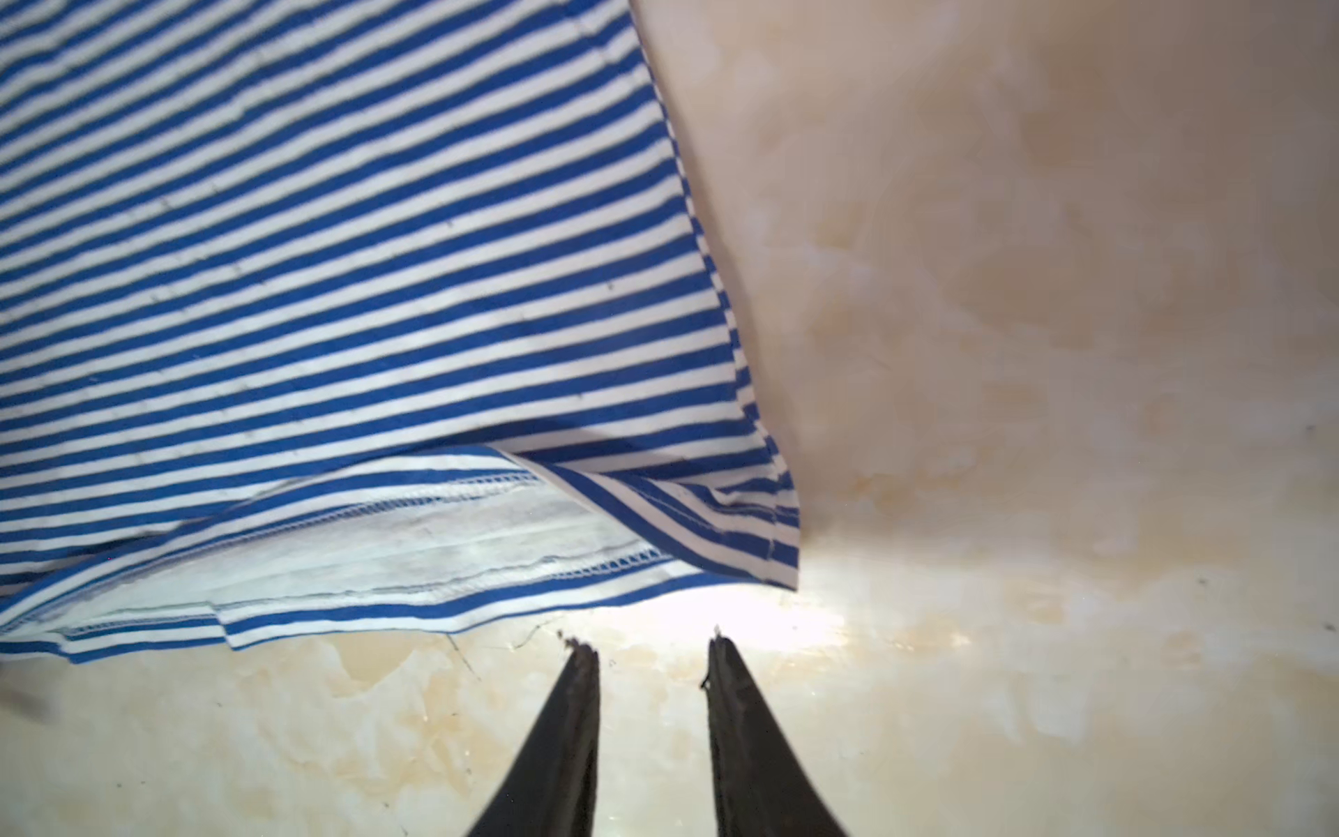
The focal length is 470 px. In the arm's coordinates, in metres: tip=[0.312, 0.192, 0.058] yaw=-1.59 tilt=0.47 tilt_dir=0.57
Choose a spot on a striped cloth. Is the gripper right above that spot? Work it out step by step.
Striped cloth: pixel (379, 393)
Where the gripper would land: (689, 569)
Error right in the image: about -0.105 m
Error up in the image: about 0.048 m
Image right, in the arm's axes = (cos(yaw), sin(yaw)) = (cos(-1.59), sin(-1.59)) = (-0.019, -1.000)
Image up, in the arm's axes = (-sin(yaw), cos(yaw)) = (1.000, -0.019)
Move = error right * image right + error up * image up = -0.105 * (-0.019, -1.000) + 0.048 * (1.000, -0.019) = (0.050, 0.104) m
Goal = tip + move = (0.312, 0.192) + (0.050, 0.104) = (0.362, 0.296) m
Length of the move = sqrt(0.050^2 + 0.104^2) = 0.115 m
Lined up (within 0.02 m)? 0.115 >= 0.02, so no
